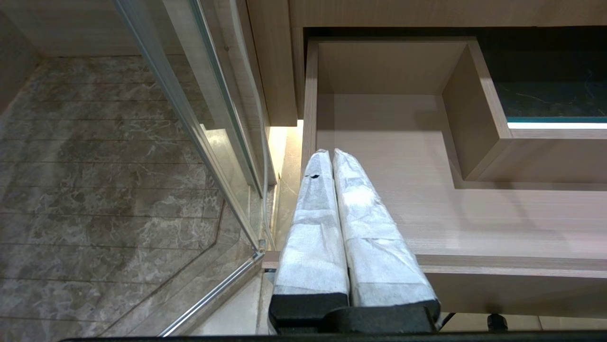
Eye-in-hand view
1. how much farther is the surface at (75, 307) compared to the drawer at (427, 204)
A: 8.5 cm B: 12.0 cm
B
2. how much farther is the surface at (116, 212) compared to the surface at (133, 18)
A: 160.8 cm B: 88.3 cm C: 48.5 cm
C
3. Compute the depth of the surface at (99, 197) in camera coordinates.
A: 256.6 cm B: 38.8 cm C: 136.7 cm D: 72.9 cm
D
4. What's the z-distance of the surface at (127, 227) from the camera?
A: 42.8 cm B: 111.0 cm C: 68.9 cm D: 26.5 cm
C
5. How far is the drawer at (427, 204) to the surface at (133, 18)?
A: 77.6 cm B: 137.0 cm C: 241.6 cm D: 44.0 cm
D
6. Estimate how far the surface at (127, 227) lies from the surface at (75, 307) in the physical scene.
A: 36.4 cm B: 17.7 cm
B
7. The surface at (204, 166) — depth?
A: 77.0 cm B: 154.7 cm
A
